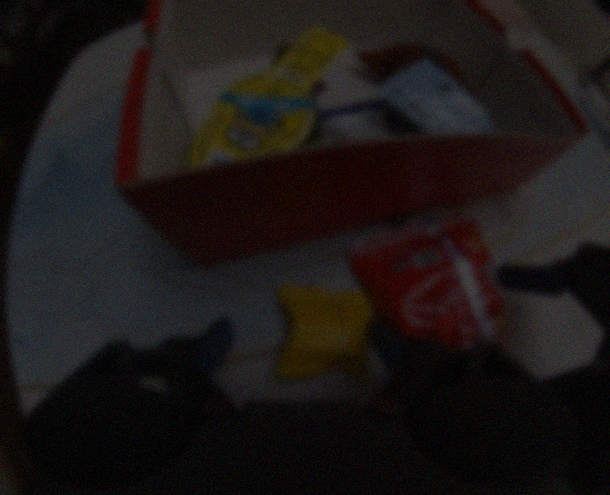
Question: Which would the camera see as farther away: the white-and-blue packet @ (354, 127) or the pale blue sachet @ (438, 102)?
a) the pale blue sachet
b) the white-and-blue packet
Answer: b

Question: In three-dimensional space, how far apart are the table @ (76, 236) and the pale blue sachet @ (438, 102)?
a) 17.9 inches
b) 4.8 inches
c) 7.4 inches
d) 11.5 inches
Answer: d

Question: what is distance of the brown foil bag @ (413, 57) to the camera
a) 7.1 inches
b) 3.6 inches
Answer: a

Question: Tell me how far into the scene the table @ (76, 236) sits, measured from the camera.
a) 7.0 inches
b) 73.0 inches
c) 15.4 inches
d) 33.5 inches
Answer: a

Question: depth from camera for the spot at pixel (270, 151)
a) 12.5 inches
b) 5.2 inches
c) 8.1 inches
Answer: b

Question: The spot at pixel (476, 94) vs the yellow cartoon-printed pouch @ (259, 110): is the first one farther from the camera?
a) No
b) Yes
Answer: b

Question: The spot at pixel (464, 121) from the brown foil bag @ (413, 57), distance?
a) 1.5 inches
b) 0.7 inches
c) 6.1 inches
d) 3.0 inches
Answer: d

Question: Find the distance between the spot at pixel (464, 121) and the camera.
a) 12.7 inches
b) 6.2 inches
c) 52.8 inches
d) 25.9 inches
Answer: b

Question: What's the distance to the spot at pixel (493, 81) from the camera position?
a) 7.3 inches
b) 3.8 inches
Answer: a

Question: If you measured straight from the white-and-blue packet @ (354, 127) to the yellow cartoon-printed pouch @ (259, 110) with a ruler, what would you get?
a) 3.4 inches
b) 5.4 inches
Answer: a

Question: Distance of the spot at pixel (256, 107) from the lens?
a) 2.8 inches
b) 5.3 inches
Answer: b

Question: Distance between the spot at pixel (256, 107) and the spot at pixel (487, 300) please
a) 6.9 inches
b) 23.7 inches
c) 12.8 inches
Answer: a

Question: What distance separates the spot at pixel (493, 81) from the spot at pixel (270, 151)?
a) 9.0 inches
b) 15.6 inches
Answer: a

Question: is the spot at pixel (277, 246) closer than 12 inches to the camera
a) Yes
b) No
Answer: a

